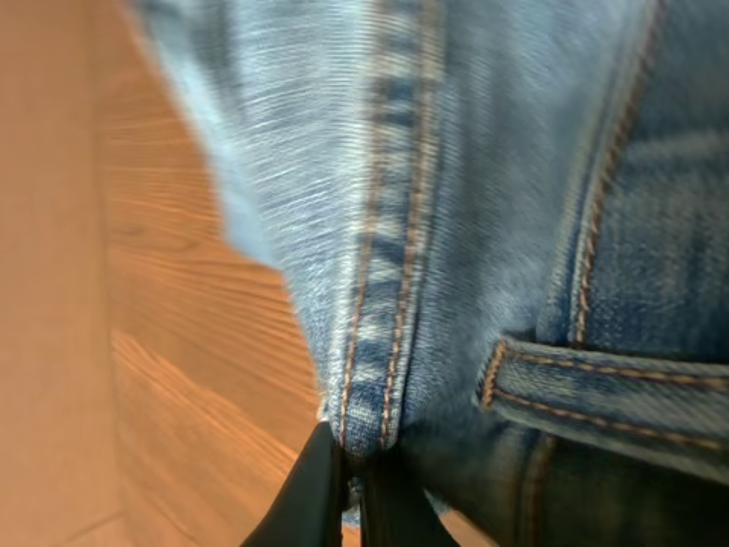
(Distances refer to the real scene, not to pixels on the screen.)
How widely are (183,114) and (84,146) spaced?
0.740ft

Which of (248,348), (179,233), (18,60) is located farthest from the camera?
(18,60)

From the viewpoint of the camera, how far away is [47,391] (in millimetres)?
534

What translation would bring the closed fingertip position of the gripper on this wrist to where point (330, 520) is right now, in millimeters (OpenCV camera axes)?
(-2, -3, -33)

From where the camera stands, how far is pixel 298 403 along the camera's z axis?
312mm

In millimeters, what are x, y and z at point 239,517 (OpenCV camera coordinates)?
(-101, 195, 391)

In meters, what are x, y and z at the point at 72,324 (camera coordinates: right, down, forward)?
(-0.328, 0.057, 0.543)

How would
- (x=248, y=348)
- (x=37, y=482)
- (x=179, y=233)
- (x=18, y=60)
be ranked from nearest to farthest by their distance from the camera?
(x=248, y=348), (x=179, y=233), (x=18, y=60), (x=37, y=482)

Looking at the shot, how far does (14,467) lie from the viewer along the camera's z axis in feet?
1.71

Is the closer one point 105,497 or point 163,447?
point 163,447

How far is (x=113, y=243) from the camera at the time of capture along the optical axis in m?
0.53

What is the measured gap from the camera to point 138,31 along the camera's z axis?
1.362 feet

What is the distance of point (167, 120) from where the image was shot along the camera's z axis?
39.6cm

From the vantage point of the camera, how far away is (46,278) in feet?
1.70

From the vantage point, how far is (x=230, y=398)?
1.238 feet

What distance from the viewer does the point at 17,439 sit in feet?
1.70

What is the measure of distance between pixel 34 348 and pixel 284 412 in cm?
35.9

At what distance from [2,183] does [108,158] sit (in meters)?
0.10

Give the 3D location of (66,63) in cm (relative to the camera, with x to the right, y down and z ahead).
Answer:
(-31.2, -22.0, 50.6)

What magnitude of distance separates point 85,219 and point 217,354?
0.921 feet

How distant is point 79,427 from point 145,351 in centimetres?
16.6

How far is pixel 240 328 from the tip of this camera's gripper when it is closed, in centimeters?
27.2

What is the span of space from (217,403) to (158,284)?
130 millimetres

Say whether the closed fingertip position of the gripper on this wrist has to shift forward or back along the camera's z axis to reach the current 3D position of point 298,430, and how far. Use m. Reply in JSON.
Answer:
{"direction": "forward", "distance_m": 0.221}

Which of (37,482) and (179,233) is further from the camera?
(37,482)

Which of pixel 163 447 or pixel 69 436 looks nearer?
pixel 163 447

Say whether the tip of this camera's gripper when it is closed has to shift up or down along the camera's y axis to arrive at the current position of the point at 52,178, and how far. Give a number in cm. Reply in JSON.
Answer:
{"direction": "up", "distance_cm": 13.4}
